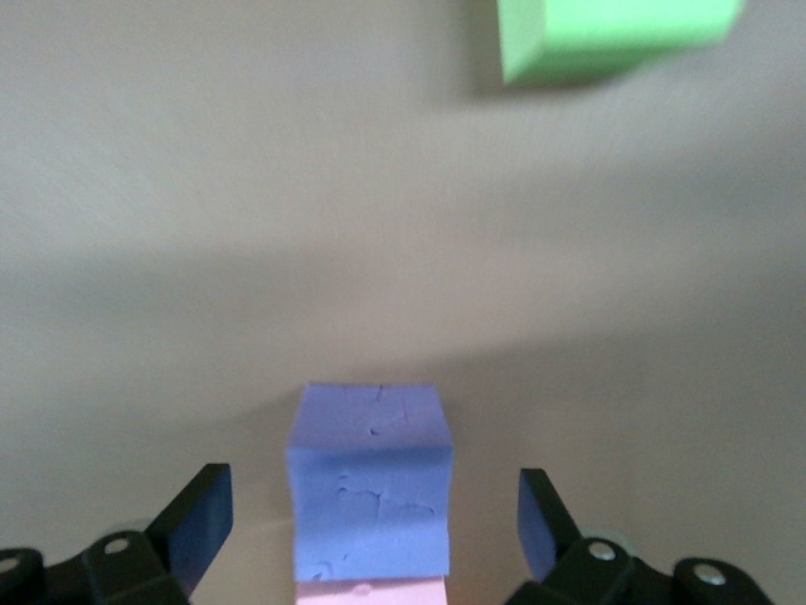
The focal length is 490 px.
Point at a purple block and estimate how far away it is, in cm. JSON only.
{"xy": [369, 479], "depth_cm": 17.5}
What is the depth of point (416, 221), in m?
0.215
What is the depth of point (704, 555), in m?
0.263
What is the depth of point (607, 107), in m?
0.206
